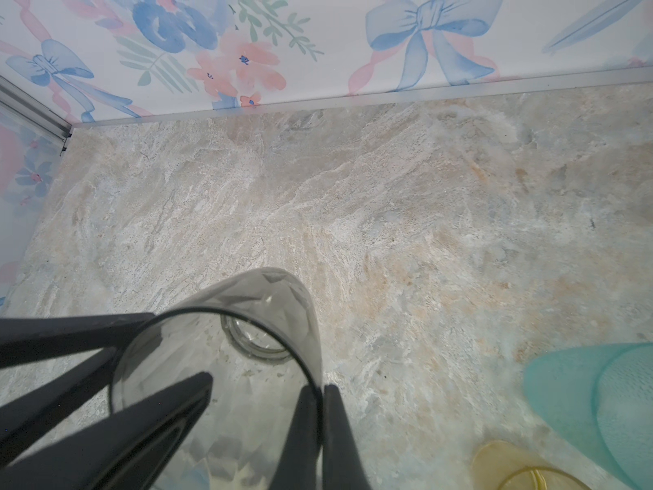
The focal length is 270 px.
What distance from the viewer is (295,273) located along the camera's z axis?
0.34 meters

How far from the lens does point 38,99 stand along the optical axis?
1.624 feet

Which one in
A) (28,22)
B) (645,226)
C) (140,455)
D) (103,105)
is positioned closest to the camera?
(140,455)

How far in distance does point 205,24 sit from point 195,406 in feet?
1.37

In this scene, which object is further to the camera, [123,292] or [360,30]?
[123,292]

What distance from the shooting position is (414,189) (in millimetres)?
340

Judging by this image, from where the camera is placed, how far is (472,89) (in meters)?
0.37

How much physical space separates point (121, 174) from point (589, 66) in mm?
687

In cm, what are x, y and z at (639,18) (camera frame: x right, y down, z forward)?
(33.5, -22.5, 30.0)

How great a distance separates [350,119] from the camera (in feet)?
1.27

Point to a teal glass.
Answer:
(625, 404)

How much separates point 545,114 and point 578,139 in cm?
4.4

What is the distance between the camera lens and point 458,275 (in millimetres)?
301

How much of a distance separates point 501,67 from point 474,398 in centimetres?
37.6

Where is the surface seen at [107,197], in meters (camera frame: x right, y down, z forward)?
(-0.363, -0.073, 0.448)

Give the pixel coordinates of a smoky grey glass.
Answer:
[269,289]

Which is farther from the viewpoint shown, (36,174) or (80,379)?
(36,174)

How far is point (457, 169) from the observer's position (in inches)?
13.21

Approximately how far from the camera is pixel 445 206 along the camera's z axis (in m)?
0.33
